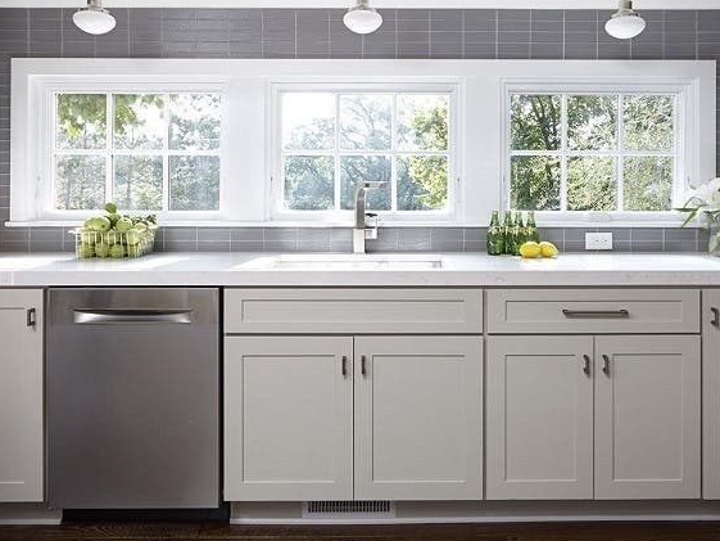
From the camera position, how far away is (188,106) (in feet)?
11.0

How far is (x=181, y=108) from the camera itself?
336 centimetres

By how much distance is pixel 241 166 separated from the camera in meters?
3.30

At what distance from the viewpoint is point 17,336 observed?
2.57 metres

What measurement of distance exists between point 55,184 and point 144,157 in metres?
0.41

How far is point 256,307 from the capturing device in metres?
2.56

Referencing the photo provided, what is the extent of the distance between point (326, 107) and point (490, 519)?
6.06 feet

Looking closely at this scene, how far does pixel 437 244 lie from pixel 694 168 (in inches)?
46.4

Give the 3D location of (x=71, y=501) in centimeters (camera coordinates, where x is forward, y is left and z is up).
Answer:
(260, 99, -79)

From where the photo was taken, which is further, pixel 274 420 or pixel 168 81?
pixel 168 81

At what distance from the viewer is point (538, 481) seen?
8.54 ft

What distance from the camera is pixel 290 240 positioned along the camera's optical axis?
331cm

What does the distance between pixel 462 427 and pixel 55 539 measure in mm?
1433

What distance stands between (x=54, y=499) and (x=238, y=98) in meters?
1.75

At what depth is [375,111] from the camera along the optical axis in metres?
3.36

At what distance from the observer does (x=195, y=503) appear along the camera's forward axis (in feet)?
8.51

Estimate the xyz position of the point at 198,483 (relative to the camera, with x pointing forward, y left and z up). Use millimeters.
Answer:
(2588, 552, -728)

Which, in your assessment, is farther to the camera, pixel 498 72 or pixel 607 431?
pixel 498 72

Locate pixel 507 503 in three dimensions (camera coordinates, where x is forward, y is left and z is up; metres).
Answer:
(2.70, -0.53, -0.83)

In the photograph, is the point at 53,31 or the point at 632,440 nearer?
the point at 632,440

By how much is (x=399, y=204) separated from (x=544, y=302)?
1033 mm
